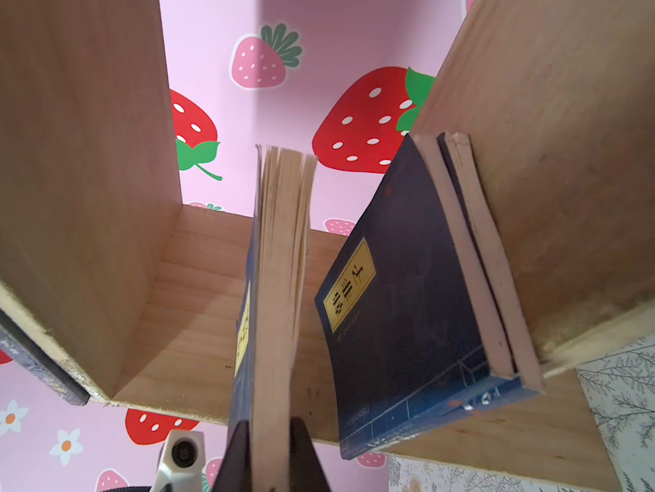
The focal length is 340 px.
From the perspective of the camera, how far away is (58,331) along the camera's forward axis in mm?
156

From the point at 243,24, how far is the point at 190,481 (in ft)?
1.28

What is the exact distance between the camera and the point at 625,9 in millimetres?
127

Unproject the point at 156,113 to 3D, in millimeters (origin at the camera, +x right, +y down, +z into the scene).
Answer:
(-133, -96, 244)

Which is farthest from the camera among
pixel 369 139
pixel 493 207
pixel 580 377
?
pixel 369 139

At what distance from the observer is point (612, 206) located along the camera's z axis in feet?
0.39

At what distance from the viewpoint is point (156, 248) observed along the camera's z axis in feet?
0.95

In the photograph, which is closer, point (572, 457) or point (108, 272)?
point (108, 272)

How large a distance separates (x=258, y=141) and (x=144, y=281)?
287 mm

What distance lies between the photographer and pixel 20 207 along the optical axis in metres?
0.12

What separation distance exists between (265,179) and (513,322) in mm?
106

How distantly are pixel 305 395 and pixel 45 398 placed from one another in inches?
27.88

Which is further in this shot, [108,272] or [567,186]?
[108,272]

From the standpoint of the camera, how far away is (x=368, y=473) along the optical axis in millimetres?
754

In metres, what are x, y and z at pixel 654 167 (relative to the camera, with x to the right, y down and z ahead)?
(0.088, -0.020, 0.109)

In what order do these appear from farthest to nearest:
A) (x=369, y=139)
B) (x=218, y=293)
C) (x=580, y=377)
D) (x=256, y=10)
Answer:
1. (x=369, y=139)
2. (x=580, y=377)
3. (x=256, y=10)
4. (x=218, y=293)

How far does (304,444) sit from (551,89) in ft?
0.51

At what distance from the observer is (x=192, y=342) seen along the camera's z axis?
280 mm

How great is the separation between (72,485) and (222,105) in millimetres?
735

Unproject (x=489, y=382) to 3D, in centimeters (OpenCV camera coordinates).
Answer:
(5.7, 4.6, 13.3)

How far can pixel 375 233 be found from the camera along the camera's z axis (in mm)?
234

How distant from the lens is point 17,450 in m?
0.58
